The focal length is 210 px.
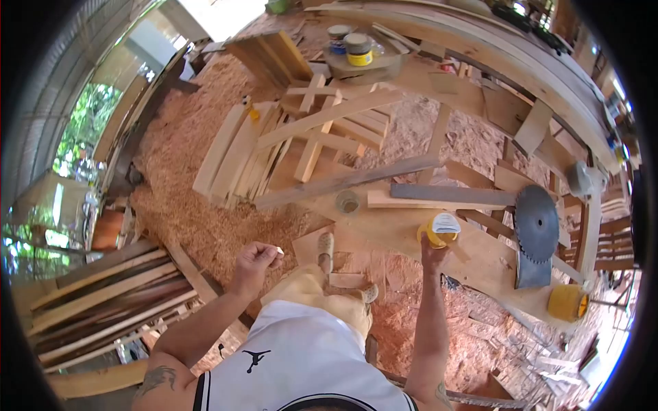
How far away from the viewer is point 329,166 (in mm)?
771

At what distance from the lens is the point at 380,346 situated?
105.3cm

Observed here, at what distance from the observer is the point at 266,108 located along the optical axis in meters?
1.276

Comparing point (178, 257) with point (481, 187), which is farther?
point (178, 257)

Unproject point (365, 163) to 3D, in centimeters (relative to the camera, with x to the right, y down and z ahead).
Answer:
(30.6, -40.5, 155.7)

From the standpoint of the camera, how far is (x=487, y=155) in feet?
4.344

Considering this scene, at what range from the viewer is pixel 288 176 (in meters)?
0.805

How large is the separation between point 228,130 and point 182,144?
103.1 centimetres

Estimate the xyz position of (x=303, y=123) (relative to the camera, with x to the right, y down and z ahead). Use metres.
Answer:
(-0.079, -0.340, 0.715)

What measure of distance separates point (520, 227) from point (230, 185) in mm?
1550

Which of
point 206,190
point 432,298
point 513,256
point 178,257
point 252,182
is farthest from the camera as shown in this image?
point 178,257

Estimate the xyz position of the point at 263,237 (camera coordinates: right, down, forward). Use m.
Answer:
(-0.492, 0.172, 1.656)

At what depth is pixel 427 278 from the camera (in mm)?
527

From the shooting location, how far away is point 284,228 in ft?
5.211

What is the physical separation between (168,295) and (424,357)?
210.5 cm

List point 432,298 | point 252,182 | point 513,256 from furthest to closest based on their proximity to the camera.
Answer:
point 252,182 > point 513,256 > point 432,298

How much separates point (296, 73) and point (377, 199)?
0.651 meters

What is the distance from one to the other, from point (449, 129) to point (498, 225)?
3.746ft

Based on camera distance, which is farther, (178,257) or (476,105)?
(178,257)

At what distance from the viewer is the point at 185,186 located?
70.90 inches

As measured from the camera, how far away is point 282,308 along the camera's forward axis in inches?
23.21

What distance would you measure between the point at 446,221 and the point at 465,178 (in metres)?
0.278
